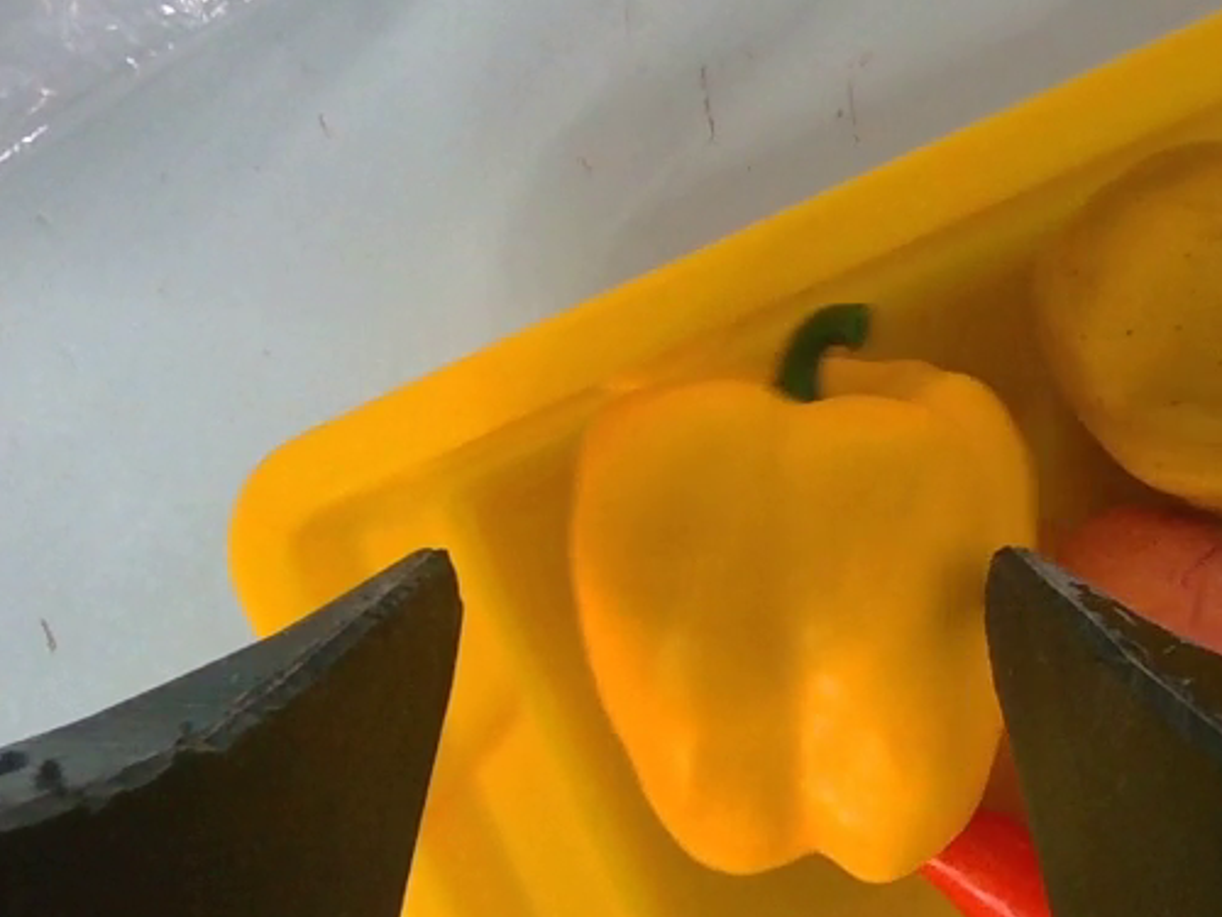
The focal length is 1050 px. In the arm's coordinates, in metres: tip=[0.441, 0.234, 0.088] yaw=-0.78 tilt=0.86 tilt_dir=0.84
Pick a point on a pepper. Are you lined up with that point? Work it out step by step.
Pepper: at (797, 512)
Where the gripper would land if lowered straight down: (721, 565)
Gap right in the image: about 0.010 m
Gap up in the image: about 0.008 m
Image right, in the arm's axes = (cos(yaw), sin(yaw)) = (cos(-0.78), sin(-0.78)) = (0.711, -0.703)
Image up, in the arm's axes = (-sin(yaw), cos(yaw)) = (0.703, 0.711)
Move = gap right * image right + gap up * image up = 0.010 * (0.711, -0.703) + 0.008 * (0.703, 0.711) = (0.013, -0.001) m
Target = tip + move = (0.441, 0.234) + (0.013, -0.001) = (0.454, 0.233) m
Distance to move = sqrt(0.013^2 + (-0.001)^2) = 0.013 m
Lined up (within 0.02 m)? 0.013 < 0.02, so yes
